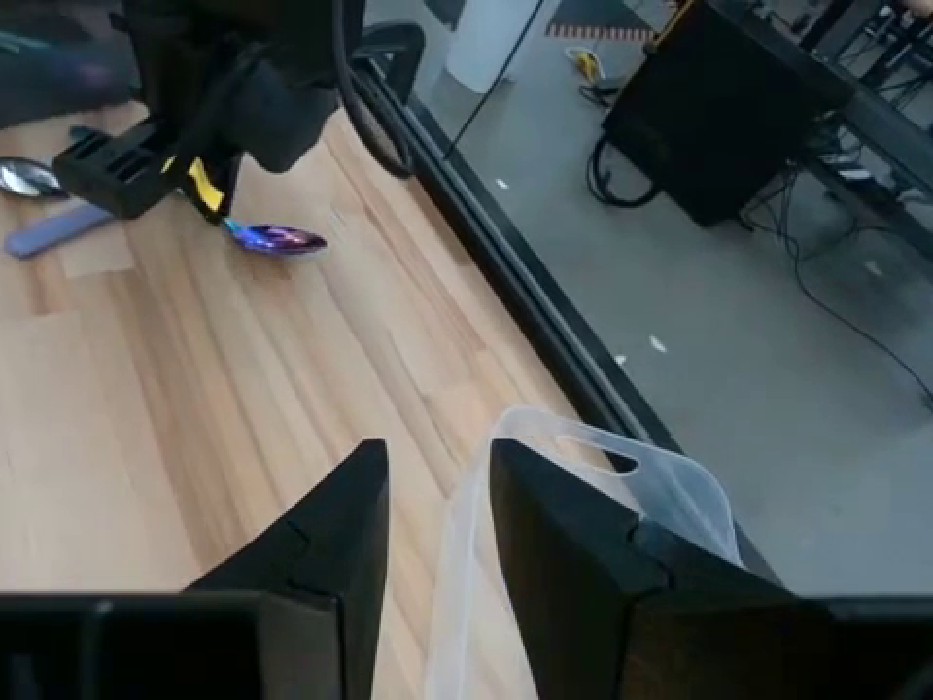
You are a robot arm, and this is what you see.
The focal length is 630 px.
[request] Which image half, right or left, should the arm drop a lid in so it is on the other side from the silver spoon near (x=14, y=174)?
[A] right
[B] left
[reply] A
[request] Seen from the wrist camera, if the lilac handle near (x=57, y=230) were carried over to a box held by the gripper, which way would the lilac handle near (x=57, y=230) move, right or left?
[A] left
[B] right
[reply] B
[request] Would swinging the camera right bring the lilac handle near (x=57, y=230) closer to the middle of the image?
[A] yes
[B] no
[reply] B
